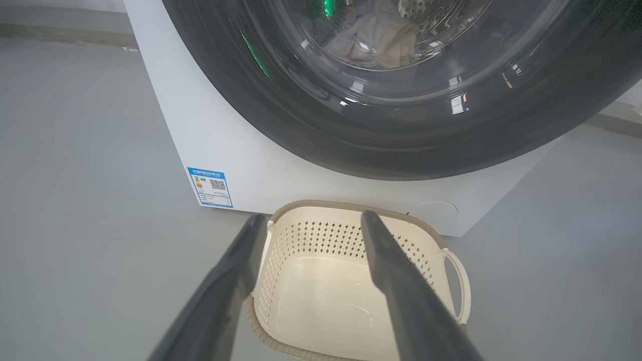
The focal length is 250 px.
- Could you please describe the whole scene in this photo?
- A white front-loading washer or dryer with a large dark round door stands on a plain grey floor, with some fabric visible through the glass. In front of it is a cream-coloured plastic basket with rows of holes and handles. Two dark, blurry gripper fingers reach into view from the bottom.
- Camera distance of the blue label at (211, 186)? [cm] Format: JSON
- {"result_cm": 45}
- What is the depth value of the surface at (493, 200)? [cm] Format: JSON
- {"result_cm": 43}
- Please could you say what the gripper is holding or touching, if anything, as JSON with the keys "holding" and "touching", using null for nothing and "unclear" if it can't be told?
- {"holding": null, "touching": "unclear"}
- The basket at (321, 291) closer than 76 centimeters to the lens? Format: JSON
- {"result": true}
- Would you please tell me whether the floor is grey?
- Yes, it is grey.
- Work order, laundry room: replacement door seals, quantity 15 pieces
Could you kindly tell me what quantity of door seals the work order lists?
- 15 pieces
